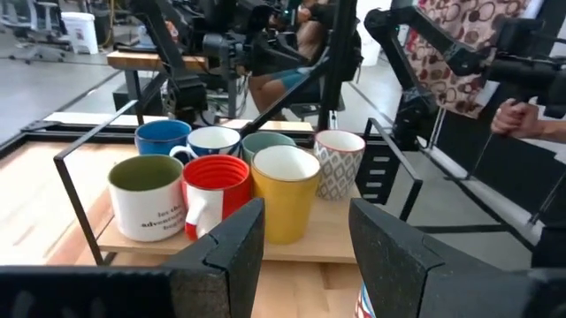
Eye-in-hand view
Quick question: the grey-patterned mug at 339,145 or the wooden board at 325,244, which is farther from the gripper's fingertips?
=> The grey-patterned mug
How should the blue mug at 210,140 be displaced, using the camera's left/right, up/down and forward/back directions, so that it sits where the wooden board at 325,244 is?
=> Right 6.8 inches, down 6.1 inches, back 0.9 inches
